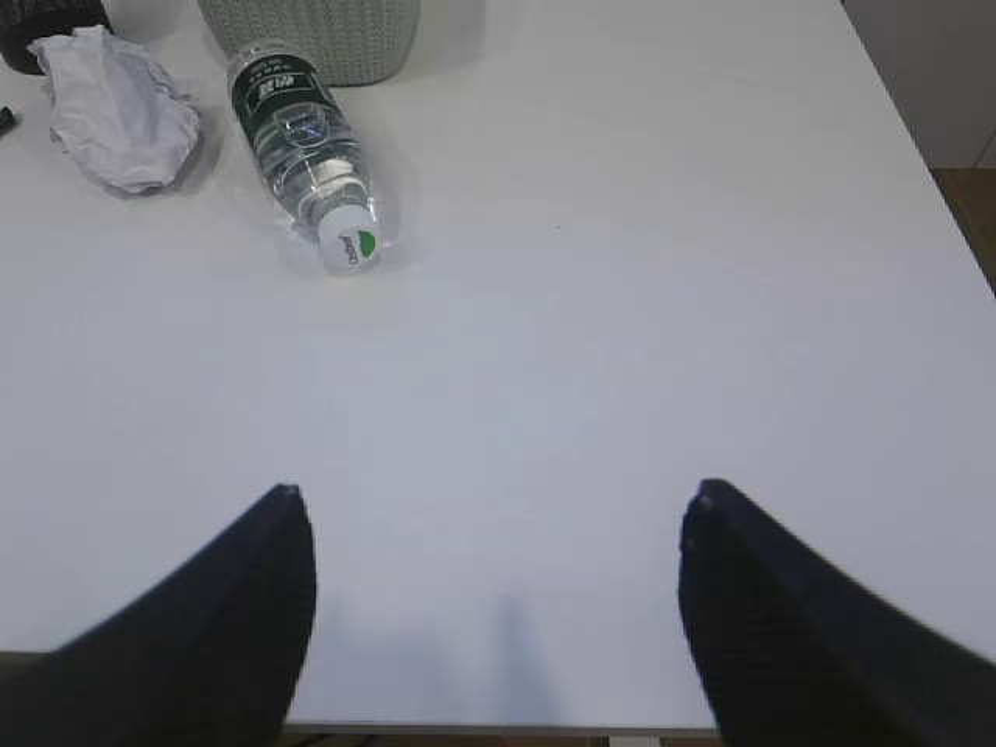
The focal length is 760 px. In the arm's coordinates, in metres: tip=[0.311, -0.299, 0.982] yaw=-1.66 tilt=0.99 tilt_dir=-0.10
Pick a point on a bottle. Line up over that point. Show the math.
Bottle: at (307, 151)
Going straight down, the gripper lands at: (480, 700)
Offset right in the image ~ -0.095 m
Offset up in the image ~ 0.280 m
Image right, in the arm's axes = (cos(yaw), sin(yaw)) = (cos(-1.66), sin(-1.66)) = (-0.089, -0.996)
Image up, in the arm's axes = (-sin(yaw), cos(yaw)) = (0.996, -0.089)
Move = offset right * image right + offset up * image up = -0.095 * (-0.089, -0.996) + 0.280 * (0.996, -0.089) = (0.287, 0.070) m
New position = tip + move = (0.311, -0.299) + (0.287, 0.070) = (0.598, -0.229) m
Distance to move = sqrt(0.287**2 + 0.070**2) = 0.295 m
Lined up already (within 0.02 m)? 0.295 >= 0.02, so no
